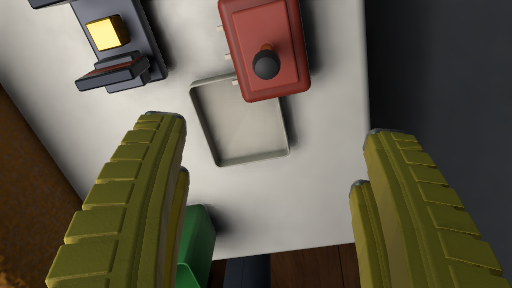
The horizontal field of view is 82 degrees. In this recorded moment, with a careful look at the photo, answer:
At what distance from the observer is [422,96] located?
0.591m

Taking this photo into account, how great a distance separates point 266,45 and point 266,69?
0.215 ft

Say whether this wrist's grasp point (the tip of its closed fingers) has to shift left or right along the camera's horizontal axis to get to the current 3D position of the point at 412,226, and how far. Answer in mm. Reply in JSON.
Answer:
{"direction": "right", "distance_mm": 37}

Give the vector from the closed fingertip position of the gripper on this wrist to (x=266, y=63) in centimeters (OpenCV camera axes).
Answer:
(0.2, -8.4, 12.8)

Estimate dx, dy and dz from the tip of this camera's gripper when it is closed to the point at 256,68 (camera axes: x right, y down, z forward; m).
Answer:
(-0.008, -0.081, 0.132)

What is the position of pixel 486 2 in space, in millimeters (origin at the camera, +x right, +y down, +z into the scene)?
(282, -173, 362)

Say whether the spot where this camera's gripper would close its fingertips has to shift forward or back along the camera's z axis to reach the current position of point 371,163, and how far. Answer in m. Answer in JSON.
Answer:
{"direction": "back", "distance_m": 0.022}

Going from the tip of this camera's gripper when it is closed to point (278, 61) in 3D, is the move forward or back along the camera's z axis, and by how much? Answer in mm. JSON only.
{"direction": "forward", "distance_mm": 135}

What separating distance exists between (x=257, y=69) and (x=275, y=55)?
22 millimetres

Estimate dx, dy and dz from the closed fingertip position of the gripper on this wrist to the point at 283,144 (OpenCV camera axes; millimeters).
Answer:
(35, -9, 319)

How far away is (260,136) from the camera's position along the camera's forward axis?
1.510 feet

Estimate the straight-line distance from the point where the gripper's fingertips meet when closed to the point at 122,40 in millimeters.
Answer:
291

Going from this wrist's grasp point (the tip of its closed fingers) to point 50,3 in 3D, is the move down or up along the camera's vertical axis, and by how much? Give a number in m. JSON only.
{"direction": "up", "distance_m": 0.146}

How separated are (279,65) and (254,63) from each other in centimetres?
2.4

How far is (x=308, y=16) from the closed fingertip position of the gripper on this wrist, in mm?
293

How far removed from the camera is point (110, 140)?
48.4 cm

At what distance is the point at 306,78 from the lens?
36.3cm

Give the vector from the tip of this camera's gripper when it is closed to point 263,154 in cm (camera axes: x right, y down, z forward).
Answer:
(0.4, 0.7, 32.2)

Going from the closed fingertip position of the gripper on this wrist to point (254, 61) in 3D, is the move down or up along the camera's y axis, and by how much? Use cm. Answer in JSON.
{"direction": "up", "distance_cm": 8.8}

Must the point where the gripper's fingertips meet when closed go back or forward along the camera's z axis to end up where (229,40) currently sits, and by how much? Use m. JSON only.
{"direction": "forward", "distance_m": 0.198}
